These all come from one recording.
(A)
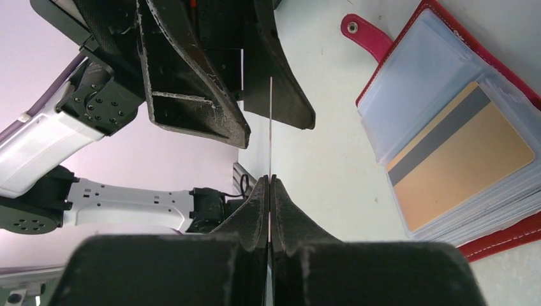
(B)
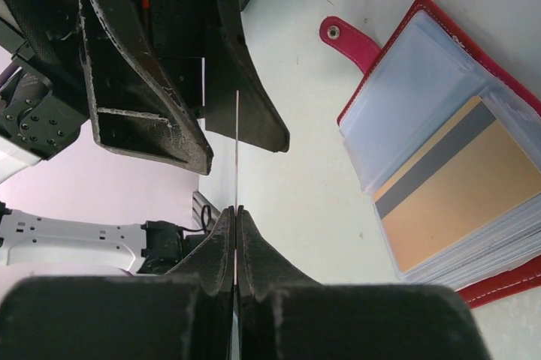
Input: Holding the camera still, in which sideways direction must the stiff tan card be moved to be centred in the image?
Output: Left.
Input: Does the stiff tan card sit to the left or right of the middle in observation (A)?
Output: Right.
